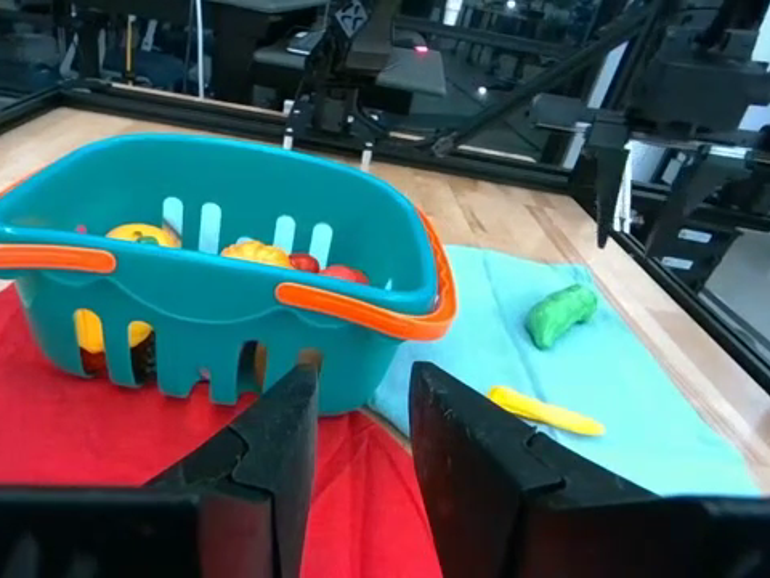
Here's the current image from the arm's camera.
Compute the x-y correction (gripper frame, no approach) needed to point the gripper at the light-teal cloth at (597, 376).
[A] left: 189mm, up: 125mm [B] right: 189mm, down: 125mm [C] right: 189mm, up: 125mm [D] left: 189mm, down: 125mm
B

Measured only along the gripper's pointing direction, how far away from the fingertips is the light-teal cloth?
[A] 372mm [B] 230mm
B

